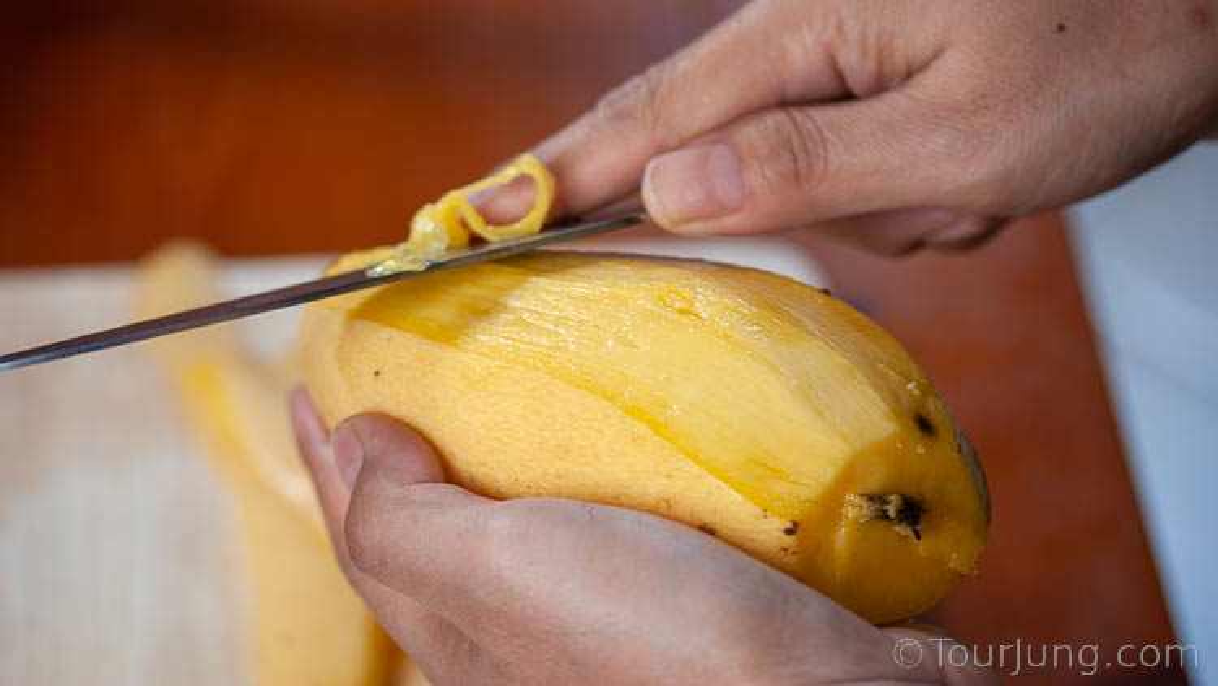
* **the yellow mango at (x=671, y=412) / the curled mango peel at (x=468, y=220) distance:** 7.5 cm
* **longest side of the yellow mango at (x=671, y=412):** 12.3 cm
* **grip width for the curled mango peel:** 1.2 cm
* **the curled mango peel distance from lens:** 33.6 cm
